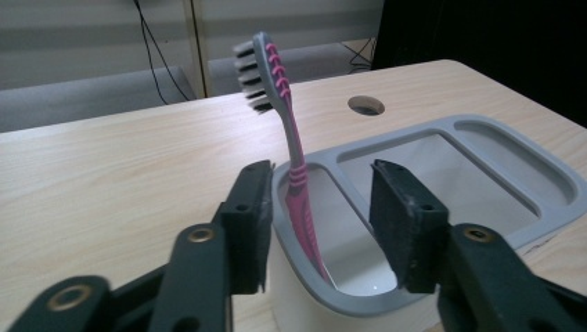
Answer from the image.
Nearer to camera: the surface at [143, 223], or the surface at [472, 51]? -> surface at [143, 223]
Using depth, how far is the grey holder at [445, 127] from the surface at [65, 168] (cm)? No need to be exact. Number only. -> 33
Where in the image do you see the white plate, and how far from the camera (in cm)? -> White plate not found.
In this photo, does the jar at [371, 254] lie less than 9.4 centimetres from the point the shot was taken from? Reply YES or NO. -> Not in this picture.
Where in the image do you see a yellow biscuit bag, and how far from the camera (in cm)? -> Not in frame.
